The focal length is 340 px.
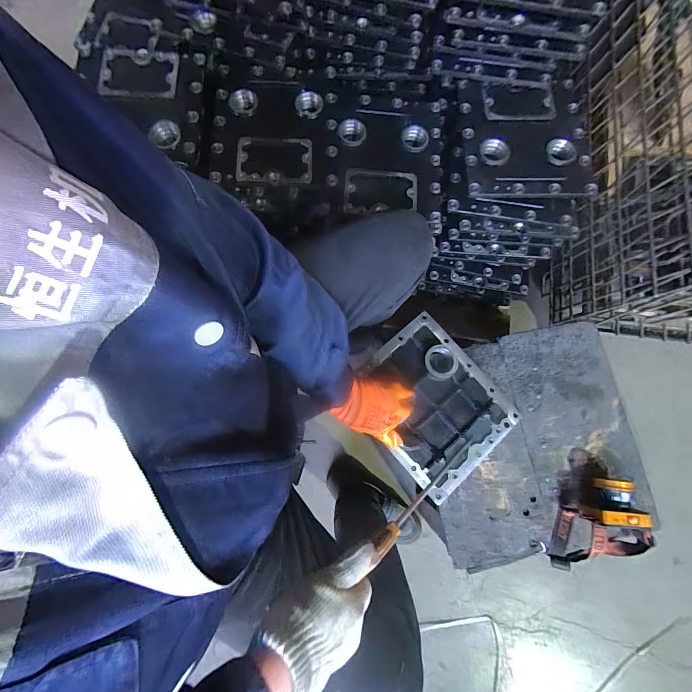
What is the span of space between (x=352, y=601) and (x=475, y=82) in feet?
2.680

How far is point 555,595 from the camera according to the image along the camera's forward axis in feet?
2.617

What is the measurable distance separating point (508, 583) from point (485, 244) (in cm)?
78.4

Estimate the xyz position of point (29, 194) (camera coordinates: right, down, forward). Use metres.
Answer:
(-0.102, -0.049, 0.109)

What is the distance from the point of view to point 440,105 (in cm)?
65.4

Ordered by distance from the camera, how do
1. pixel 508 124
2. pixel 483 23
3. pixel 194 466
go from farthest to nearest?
pixel 508 124 > pixel 483 23 > pixel 194 466

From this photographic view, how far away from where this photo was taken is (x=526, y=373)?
0.604 m

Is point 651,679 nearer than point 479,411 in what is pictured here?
No

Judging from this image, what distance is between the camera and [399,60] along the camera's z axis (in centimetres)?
64.0

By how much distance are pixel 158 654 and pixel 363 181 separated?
635 millimetres

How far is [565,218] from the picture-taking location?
1.896ft

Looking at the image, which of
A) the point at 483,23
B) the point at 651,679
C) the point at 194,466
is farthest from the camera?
the point at 651,679

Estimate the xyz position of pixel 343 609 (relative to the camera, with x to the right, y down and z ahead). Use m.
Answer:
(-0.002, 0.228, 0.291)

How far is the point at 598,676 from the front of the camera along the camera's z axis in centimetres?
77.3

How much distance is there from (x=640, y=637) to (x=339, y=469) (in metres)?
0.789

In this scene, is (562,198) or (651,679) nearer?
(562,198)

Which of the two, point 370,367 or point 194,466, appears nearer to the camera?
point 194,466

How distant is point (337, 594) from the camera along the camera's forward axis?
294 mm

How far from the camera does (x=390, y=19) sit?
1.894ft

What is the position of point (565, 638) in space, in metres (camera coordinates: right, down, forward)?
(0.510, 0.679, 0.783)

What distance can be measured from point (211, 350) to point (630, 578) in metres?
1.115

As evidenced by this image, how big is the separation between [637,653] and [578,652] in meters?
0.134

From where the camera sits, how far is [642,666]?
774 millimetres
